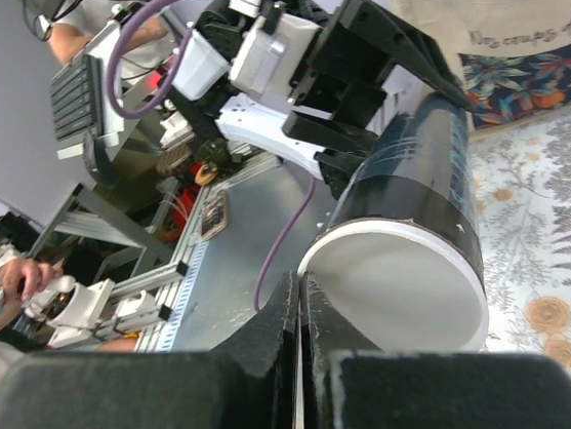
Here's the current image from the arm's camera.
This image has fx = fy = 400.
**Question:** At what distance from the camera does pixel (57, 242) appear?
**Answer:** 103.3 in

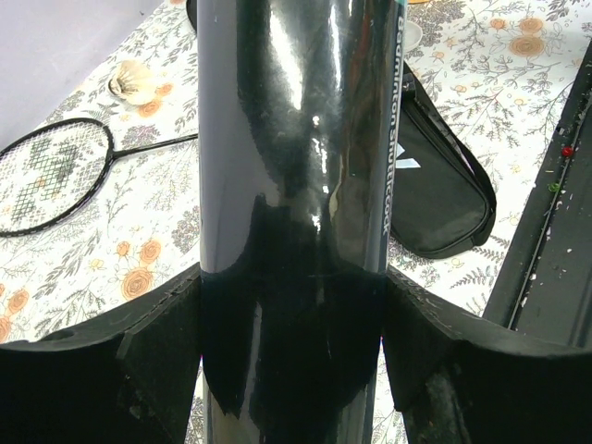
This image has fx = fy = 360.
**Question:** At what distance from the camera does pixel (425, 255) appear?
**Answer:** 13.7 in

